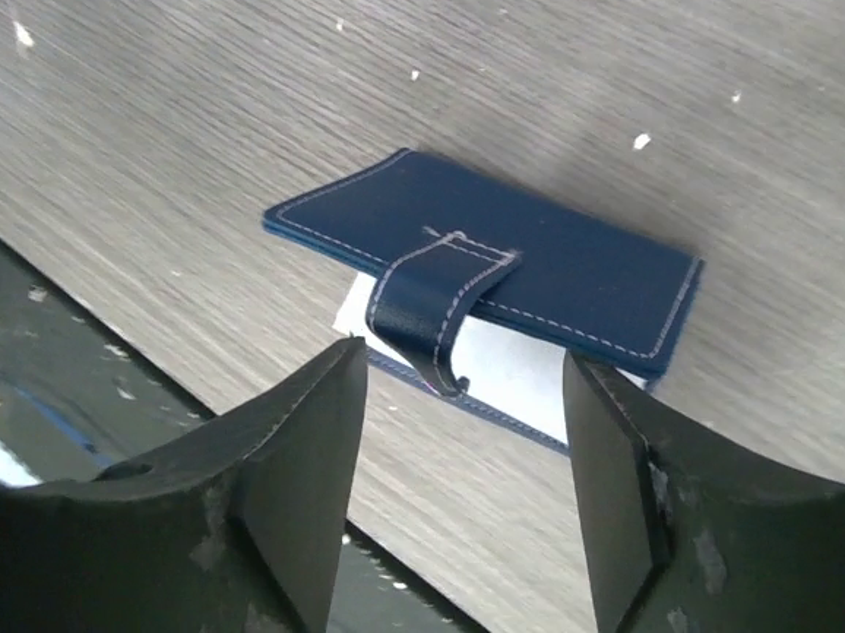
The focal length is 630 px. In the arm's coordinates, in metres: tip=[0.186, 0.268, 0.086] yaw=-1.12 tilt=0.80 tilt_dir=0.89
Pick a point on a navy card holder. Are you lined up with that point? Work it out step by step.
Navy card holder: pixel (470, 253)
Spot straight below the gripper: (458, 355)
Error right in the image ≈ -0.003 m
Error up in the image ≈ 0.023 m
Image right, in the arm's axes = (cos(yaw), sin(yaw)) = (cos(-1.12), sin(-1.12)) = (0.436, -0.900)
Image up, in the arm's axes = (-sin(yaw), cos(yaw)) = (0.900, 0.436)
Move = error right × image right + error up × image up = -0.003 × (0.436, -0.900) + 0.023 × (0.900, 0.436) = (0.019, 0.013) m
New position = tip + move = (0.186, 0.268) + (0.019, 0.013) = (0.205, 0.281) m
Length of the move = √(0.019² + 0.013²) = 0.023 m
Lined up (within 0.02 m)? 0.023 ≥ 0.02, so no
